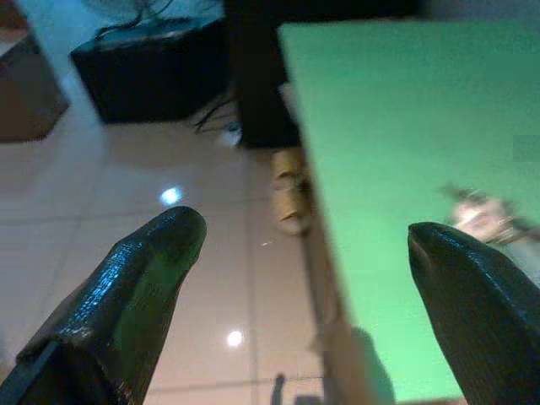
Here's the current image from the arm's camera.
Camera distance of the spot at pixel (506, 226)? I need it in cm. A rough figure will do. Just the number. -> 27
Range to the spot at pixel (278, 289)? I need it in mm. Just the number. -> 860
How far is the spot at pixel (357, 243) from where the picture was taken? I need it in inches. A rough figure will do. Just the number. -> 11
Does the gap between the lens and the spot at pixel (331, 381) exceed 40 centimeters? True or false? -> true
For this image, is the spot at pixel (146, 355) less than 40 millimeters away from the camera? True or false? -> false
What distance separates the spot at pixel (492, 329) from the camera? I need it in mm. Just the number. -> 65
